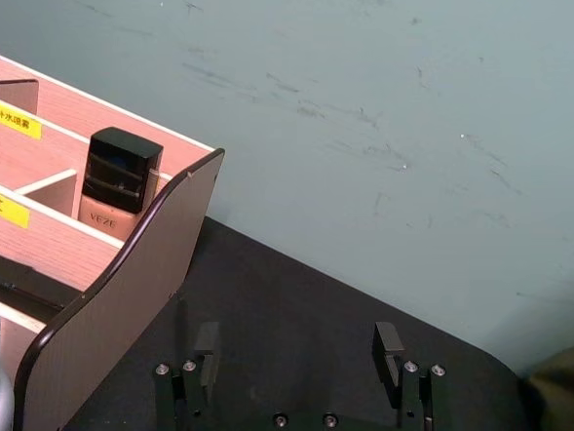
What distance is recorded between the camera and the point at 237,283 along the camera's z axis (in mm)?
386

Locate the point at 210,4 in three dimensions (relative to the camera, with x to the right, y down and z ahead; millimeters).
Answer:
(-81, -225, 403)

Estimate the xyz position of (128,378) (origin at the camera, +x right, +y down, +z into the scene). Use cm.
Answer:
(-10.8, 11.1, 25.8)

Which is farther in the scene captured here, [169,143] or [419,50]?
[419,50]

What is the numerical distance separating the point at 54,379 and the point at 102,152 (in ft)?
0.400

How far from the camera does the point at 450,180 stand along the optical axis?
1.336 feet

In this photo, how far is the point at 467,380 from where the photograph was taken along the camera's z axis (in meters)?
0.394

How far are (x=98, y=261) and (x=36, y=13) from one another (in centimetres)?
41.5

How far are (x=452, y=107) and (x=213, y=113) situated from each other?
25.8 centimetres

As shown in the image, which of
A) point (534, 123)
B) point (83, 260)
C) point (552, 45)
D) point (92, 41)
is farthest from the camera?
point (92, 41)

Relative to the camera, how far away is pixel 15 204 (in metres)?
0.212

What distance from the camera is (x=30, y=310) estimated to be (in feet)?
0.677

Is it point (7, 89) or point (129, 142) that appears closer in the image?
point (129, 142)

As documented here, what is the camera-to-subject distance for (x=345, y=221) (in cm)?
45.3

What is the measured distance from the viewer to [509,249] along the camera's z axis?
1.371ft

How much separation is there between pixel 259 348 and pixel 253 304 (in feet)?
0.172

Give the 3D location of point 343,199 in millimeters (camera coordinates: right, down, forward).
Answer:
(65, -19, 444)

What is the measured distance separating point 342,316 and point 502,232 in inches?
7.63

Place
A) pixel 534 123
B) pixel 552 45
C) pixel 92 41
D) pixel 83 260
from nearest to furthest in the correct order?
pixel 83 260
pixel 552 45
pixel 534 123
pixel 92 41

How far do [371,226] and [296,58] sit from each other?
204 millimetres

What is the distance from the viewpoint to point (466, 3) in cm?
34.6

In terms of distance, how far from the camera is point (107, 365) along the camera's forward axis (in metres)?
0.247

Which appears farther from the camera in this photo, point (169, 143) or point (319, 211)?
point (319, 211)
